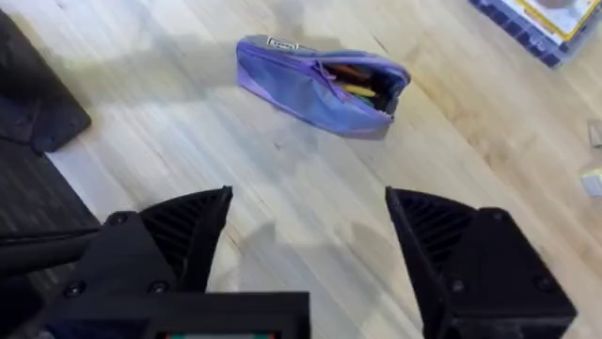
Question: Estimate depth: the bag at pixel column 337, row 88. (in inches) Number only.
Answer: 15.9

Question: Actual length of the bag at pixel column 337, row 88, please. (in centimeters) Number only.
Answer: 21.1

